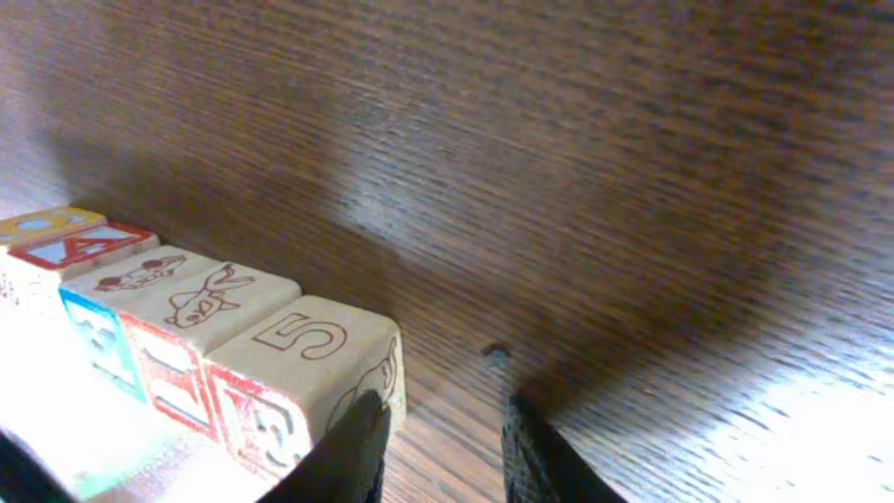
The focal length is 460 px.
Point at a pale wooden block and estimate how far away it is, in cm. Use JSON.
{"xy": [294, 370], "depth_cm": 8.7}
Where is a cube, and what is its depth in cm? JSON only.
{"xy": [113, 287], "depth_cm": 11.6}
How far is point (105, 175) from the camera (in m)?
0.146
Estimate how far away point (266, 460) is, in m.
0.094
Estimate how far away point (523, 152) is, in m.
0.075
